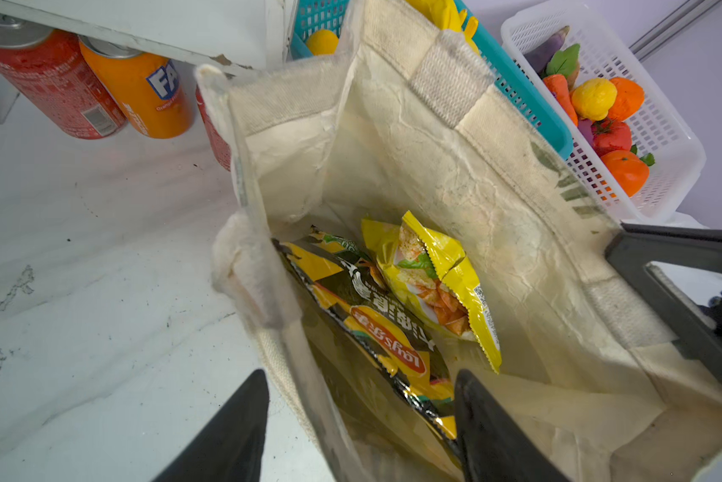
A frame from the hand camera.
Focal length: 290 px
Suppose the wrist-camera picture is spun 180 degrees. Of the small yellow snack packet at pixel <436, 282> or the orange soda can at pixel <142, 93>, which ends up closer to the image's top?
the small yellow snack packet

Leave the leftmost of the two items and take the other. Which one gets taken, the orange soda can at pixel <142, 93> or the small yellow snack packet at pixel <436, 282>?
the small yellow snack packet

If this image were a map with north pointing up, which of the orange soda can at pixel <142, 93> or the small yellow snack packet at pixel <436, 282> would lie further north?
the orange soda can

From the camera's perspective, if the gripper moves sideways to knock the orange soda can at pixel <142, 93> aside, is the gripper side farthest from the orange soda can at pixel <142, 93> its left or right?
right

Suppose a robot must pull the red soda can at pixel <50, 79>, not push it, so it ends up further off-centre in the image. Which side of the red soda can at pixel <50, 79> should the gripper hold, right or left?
left

